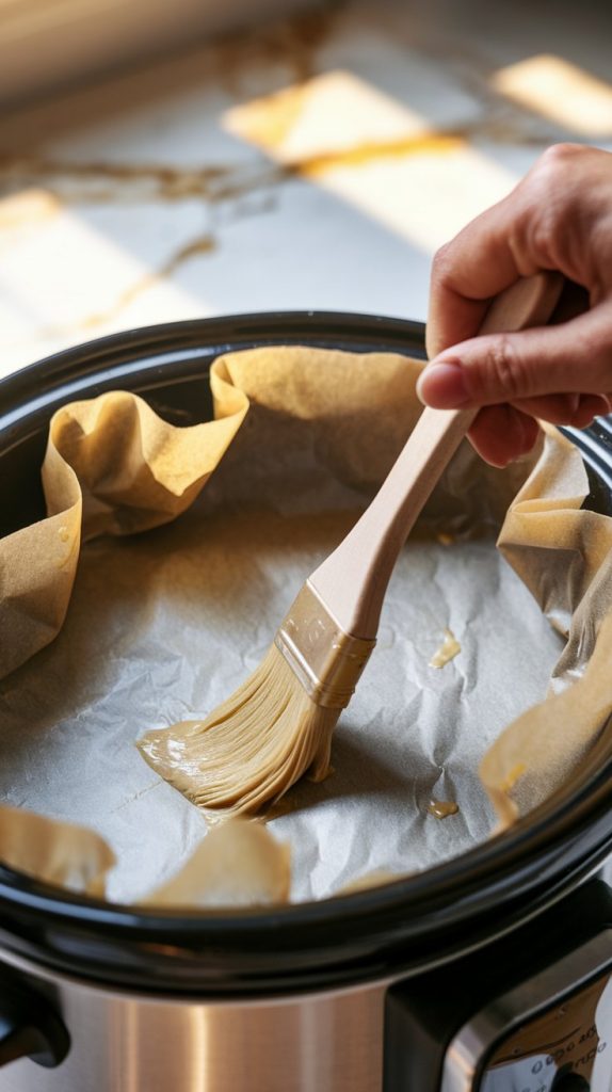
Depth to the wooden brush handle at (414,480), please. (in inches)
I'd estimate 24.2 inches.
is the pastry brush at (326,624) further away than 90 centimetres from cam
no
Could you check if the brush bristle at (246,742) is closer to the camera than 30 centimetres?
no
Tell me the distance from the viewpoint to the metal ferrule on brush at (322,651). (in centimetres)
62.0 centimetres from the camera.
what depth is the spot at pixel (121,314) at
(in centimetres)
It's roughly 90.6 centimetres from the lens.
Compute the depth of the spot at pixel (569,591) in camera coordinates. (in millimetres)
Maybe 669 millimetres.
